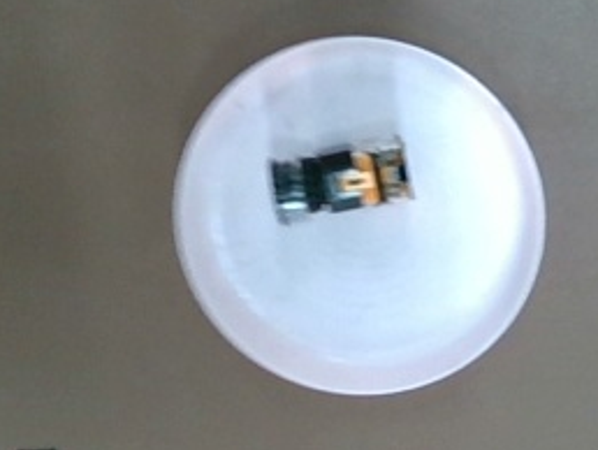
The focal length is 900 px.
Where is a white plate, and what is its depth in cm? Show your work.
Location: (369, 300)
Opposite edges: (174, 215), (543, 215)
Size in the image = 543 − 174 = 369 px
True size ≈ 18.7 cm
Distance from the camera = focal length × true size / size in the image = 900 × 18.7 / 369 = 45.6 cm
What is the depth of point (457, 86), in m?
0.442
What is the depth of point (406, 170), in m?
0.428
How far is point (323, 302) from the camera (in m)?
0.474
